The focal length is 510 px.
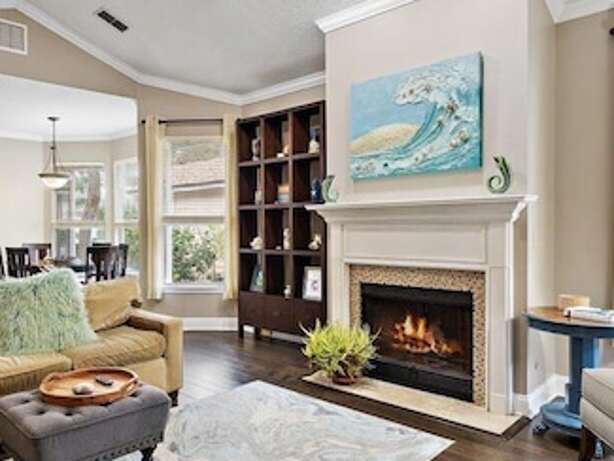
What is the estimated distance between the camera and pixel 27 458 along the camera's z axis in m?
2.04

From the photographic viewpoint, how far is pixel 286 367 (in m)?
4.46

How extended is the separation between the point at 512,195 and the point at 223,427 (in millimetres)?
2325

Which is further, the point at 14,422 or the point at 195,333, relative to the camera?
the point at 195,333

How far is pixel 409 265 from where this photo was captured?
3925mm

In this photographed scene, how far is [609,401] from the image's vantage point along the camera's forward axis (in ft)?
8.28

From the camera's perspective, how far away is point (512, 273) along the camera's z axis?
3.53m

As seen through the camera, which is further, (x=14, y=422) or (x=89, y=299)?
(x=89, y=299)

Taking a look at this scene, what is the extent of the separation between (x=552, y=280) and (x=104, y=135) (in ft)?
21.7

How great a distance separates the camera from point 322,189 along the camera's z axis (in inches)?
178

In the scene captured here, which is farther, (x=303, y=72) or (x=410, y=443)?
(x=303, y=72)

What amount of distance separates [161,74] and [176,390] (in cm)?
374

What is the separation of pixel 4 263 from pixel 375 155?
222 inches

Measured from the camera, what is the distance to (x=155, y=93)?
5836 millimetres

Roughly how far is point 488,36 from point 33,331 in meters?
3.51

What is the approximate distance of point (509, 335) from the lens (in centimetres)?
348

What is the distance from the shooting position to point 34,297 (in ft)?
10.1

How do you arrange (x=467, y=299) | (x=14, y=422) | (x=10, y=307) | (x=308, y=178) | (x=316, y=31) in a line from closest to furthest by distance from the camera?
(x=14, y=422) < (x=10, y=307) < (x=467, y=299) < (x=316, y=31) < (x=308, y=178)

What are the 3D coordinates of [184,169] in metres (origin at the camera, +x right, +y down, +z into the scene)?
(-1.53, -0.74, 6.04)

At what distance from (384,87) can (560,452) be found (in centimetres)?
264

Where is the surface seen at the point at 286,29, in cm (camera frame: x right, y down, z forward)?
(-22, -179, 455)

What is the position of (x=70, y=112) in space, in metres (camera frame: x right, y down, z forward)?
(-3.06, -1.51, 6.18)

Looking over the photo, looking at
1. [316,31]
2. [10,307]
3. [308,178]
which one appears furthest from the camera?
[308,178]
